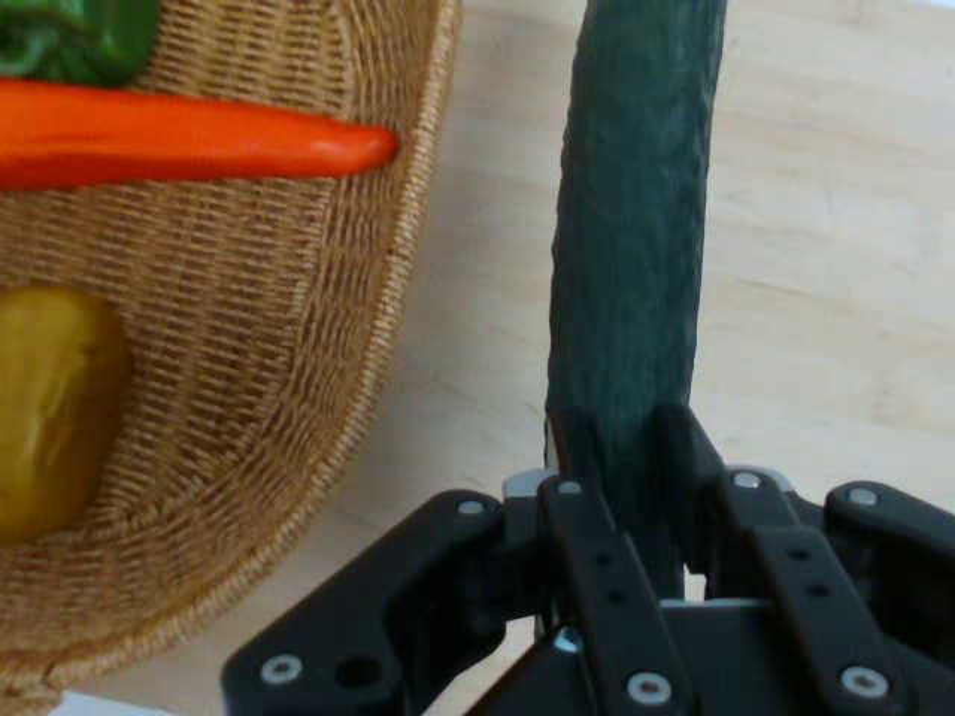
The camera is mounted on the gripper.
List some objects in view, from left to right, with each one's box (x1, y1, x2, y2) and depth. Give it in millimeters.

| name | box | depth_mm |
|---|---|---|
| brown wicker basket | [0, 0, 460, 716] | 365 |
| green bell pepper | [0, 0, 161, 87] | 341 |
| orange carrot | [0, 79, 398, 189] | 342 |
| brown potato | [0, 286, 131, 543] | 314 |

